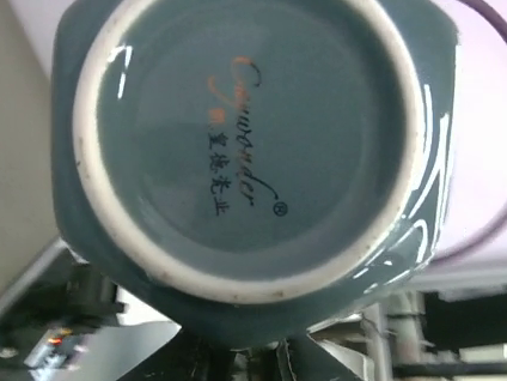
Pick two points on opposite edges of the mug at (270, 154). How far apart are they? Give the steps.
Physical span ≈ 7.3 cm
Endpoints: (53, 154), (449, 154)
Span in the image = 449 - 53 = 396 px
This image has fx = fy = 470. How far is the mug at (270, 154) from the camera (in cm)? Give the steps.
Depth = focal length * physical span / span in the image = 470 * 7.3 / 396 = 8.7 cm
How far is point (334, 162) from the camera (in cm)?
8.8
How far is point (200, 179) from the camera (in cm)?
9.0
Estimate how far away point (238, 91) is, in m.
0.088
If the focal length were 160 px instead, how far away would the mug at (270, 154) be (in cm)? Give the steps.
Depth = focal length * physical span / span in the image = 160 * 7.3 / 396 = 2.9 cm
